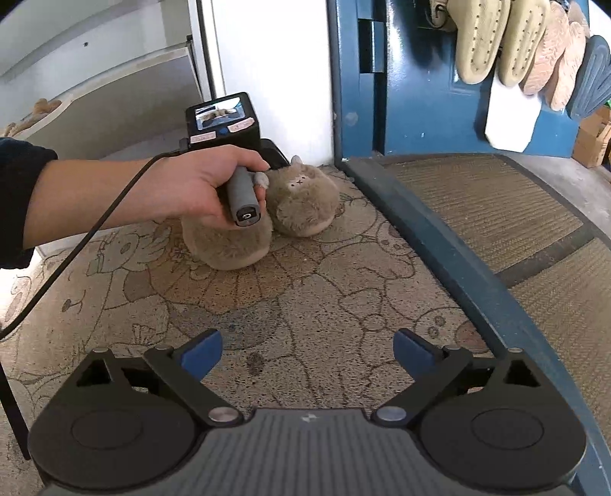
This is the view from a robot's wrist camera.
- Euclidean distance the ribbed brown doormat at (x=485, y=206) to the white wall at (x=275, y=69) (mm): 517
- the dark blue door sill at (x=451, y=260) camera distance (mm): 347
- farther from viewpoint the white wall at (x=275, y=69) vs the ribbed brown doormat at (x=485, y=206): ribbed brown doormat
